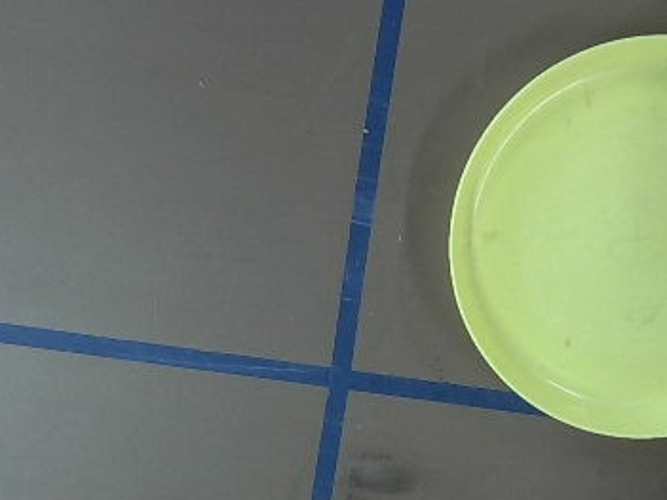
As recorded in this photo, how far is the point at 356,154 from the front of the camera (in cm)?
41.6

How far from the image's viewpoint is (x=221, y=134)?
415mm

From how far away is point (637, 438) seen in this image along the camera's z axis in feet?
1.374

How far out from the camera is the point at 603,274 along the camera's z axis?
0.421 meters

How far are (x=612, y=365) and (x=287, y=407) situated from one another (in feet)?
0.524

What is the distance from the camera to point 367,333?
42.7 cm

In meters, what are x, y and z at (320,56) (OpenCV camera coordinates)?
(-0.006, -0.090, 0.411)

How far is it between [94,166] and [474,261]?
18.6 cm

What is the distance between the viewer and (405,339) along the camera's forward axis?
428mm

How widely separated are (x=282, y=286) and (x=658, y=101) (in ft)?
0.643

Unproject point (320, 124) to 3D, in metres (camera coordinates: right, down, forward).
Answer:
(-0.006, -0.059, 0.414)

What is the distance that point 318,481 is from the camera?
437mm

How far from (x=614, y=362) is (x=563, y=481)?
66 mm

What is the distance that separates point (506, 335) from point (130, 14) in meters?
0.232

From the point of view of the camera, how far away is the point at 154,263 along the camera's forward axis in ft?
1.385

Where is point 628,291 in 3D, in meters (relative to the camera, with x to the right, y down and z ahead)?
(0.141, 0.020, 0.422)

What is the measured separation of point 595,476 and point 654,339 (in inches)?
2.95

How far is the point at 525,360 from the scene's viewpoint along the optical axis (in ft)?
1.389
